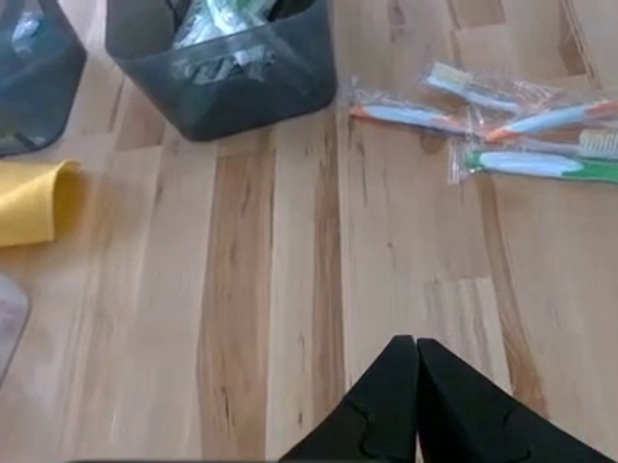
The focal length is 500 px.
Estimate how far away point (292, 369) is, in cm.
28.6
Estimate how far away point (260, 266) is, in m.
0.318
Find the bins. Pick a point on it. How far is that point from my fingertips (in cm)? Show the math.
Where the fingertips would meet: pixel (414, 369), depth ≈ 11.0 cm
Bins: pixel (229, 90), depth ≈ 32.9 cm
Ahead = object depth − fingertip depth = 32.9 − 11.0 = 21.9 cm
Right of the fingertips ≈ -10.1 cm
Down from the fingertips ≈ -14.6 cm
Total distance = √(ahead² + right² + down²) = √(21.9² + (-10.1)² + (-14.6)²) = 28.2 cm
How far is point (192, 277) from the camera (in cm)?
32.2
